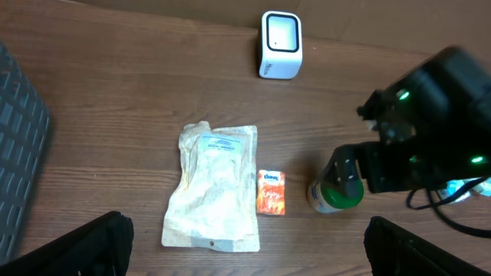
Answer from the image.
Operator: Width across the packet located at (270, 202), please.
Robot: 1.9 in
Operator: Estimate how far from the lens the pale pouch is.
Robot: 15.9 in
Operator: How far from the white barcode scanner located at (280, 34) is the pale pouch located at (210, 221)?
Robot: 15.7 in
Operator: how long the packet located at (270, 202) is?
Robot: 2.9 in
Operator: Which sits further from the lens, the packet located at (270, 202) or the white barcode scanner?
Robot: the white barcode scanner
